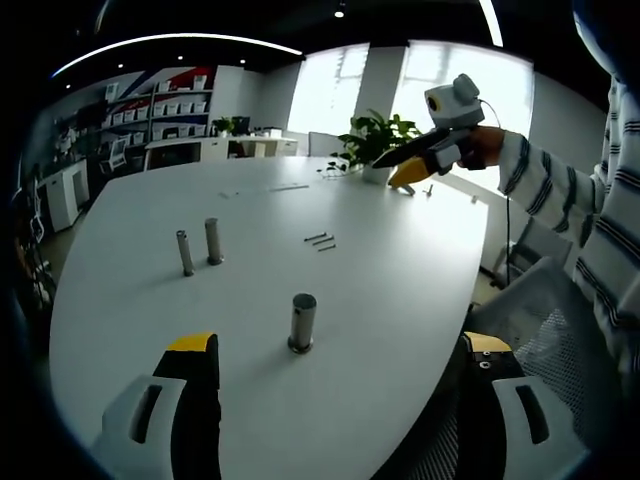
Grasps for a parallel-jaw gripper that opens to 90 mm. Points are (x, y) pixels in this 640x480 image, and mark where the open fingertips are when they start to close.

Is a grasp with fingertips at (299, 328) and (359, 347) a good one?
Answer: No

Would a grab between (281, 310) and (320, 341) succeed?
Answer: Yes

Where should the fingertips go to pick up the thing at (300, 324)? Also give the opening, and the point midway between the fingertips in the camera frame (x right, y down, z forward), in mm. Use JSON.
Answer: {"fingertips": [[275, 338], [325, 312]], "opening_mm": 57, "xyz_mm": [-30, 71, 180]}

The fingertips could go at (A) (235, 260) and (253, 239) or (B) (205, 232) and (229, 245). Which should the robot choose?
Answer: B

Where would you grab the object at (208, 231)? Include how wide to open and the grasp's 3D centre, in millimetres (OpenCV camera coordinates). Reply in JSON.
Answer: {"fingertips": [[194, 245], [232, 237]], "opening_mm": 59, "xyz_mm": [-170, -6, 259]}

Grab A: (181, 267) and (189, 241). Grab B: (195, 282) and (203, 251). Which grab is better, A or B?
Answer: A

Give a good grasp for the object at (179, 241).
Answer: [[173, 253], [196, 251]]

